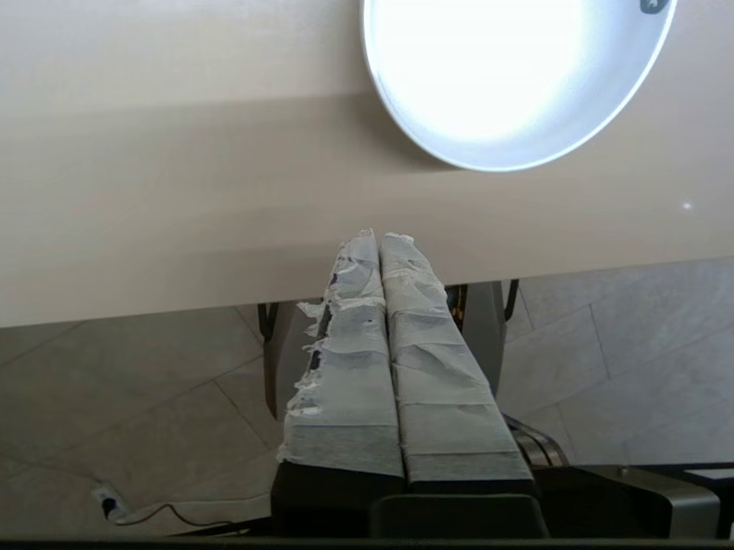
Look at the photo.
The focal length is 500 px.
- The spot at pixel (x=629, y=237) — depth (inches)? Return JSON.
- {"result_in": 12.7}
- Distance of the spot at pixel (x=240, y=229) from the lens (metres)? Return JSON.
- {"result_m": 0.269}
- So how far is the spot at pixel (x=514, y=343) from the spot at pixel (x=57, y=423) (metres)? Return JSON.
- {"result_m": 1.345}
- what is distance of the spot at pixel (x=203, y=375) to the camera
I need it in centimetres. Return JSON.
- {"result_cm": 138.4}
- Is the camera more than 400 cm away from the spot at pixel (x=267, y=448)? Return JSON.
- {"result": false}
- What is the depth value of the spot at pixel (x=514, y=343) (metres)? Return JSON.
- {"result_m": 1.451}
